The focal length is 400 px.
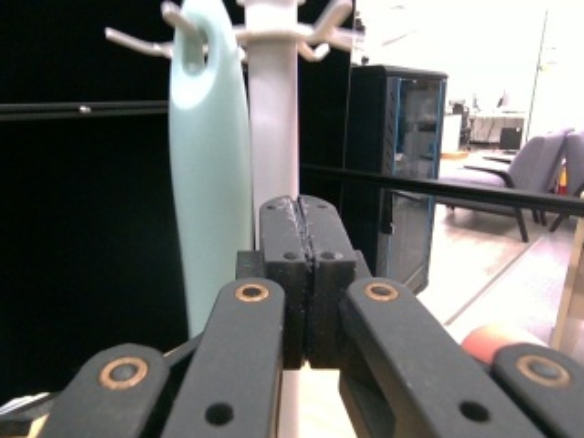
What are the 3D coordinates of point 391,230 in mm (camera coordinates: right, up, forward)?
(405, -48, 1652)

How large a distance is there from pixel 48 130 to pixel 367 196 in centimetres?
106.6

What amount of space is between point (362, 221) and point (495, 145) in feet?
11.51

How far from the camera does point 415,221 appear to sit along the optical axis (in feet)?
6.29

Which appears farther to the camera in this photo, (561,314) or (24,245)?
(561,314)

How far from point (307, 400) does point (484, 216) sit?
11.565ft

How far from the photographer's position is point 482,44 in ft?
13.86

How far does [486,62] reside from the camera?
13.908ft

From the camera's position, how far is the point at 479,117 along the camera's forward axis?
4444 millimetres

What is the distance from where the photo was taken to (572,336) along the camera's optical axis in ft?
4.75

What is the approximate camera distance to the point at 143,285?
132.2 cm

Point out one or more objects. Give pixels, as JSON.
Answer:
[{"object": "white pole", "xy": [276, 117]}]

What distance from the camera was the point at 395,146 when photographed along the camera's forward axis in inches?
60.17

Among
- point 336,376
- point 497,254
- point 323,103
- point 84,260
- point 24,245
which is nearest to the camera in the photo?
point 336,376

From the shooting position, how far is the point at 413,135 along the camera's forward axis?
1.69m

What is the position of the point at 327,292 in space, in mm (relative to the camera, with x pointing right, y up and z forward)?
(7, -15, 82)

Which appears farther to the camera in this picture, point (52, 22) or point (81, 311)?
point (81, 311)

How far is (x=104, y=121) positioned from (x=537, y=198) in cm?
115.2
